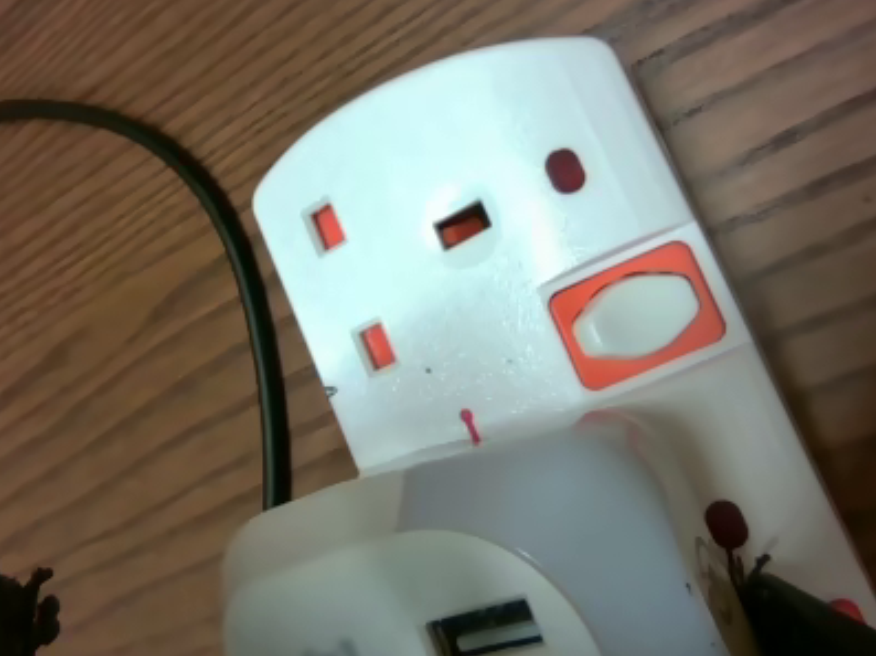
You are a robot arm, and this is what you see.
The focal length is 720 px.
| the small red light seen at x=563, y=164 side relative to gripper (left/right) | right |
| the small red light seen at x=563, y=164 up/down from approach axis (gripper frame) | up: 2.1 inches |
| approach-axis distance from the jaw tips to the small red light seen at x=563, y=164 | 1.3 inches |
